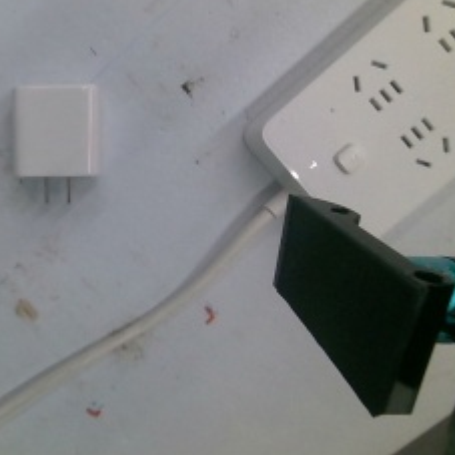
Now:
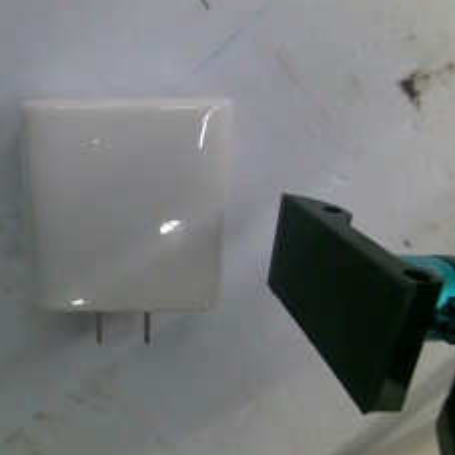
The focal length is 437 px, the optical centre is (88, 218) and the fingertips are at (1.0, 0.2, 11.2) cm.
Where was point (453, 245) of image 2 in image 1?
[218, 163]
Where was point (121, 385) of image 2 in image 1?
[61, 244]
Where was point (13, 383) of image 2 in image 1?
[3, 245]
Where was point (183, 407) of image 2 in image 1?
[95, 257]
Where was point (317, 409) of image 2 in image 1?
[167, 257]
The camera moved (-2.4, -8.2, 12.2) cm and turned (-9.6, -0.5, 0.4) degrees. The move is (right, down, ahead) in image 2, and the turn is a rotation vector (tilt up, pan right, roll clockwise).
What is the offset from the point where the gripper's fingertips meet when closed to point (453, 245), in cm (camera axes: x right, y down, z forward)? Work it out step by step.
Match in image 1: (218, 163)
Lens distortion: small
Corrected for the turn = (218, 163) rotated by (9.6, 0.5, -0.4) degrees = (226, 85)
Parallax in x = 226 - 453 = -227 px
Pixels from centre = 226 - 88 = 138 px
Depth = (focal length * move right - pixels from centre * move ahead) / parallax = (437 * (-2.4) - 138 * 12.2) / (-227) = (-1048.8 - 1683.6) / (-227) = -2732.4 / (-227) = 12.0 cm
Right of the camera ~ 10.2 cm
Down from the camera ~ 0.7 cm
Offset = (right, down, depth) - fingertips = (10.2, 0.7, 12.0) - (1.0, 0.2, 11.2) = (9.2, 0.5, 0.8) cm
Would closing now pinch that exact spot? no
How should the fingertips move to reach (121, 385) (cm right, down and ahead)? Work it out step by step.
Match in image 1: (61, 244)
Lens distortion: small
Corrected for the turn = (61, 244) rotated by (9.6, 0.5, -0.4) degrees = (65, 171)
Parallax in y = 171 - 385 = -214 px
Pixels from centre = 171 - 218 = -47 px
Depth = (focal length * move down - pixels from centre * move ahead) / parallax = (437 * (-8.2) - (-47) * 12.2) / (-214) = (-3583.4 - (-573.4)) / (-214) = -3010 / (-214) = 14.1 cm
Right of the camera = (x - centre x) * depth / focal length = (121 - 88) * 14.1 / 437 = 1.1 cm
Down from the camera = (y - centre y) * depth / focal length = (385 - 218) * 14.1 / 437 = 5.4 cm
Offset = (right, down, depth) - fingertips = (1.1, 5.4, 14.1) - (1.0, 0.2, 11.2) = (0.1, 5.2, 2.9) cm
Would closing now pinch that exact spot? no
